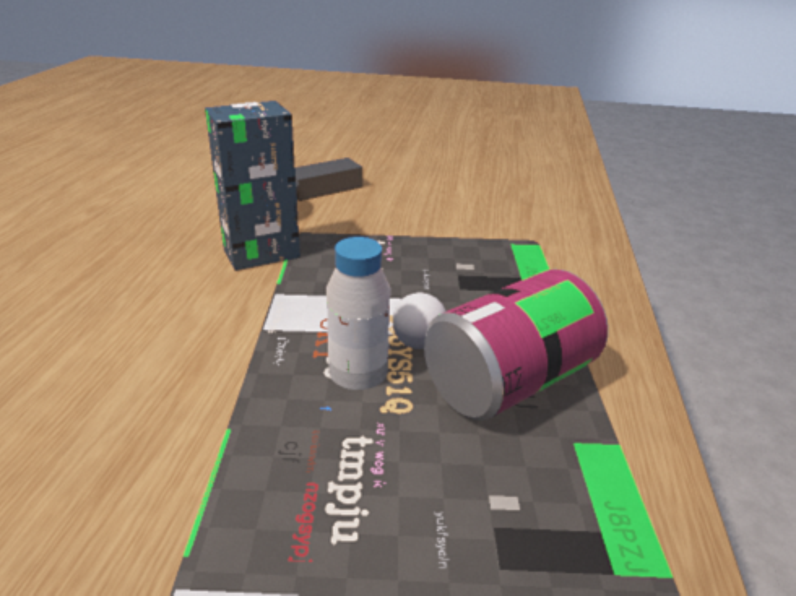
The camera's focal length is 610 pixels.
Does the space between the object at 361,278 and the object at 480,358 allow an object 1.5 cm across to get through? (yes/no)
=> Yes
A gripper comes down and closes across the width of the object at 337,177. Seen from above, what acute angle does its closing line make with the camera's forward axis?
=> 33 degrees
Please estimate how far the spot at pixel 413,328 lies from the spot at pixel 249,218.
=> 19.6 cm
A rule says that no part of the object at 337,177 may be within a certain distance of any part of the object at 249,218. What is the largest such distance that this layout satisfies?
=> 9.4 cm
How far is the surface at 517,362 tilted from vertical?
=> 29 degrees
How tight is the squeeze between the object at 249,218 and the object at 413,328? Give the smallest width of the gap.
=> 15.0 cm
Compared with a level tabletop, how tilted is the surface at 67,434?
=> 0 degrees
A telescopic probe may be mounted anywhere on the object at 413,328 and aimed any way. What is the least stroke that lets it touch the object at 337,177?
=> 27.3 cm
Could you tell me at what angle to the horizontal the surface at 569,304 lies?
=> 31 degrees
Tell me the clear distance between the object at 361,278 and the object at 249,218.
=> 15.5 cm
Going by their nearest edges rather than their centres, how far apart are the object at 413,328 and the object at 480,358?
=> 1.6 cm
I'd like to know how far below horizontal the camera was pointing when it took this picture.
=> 33 degrees
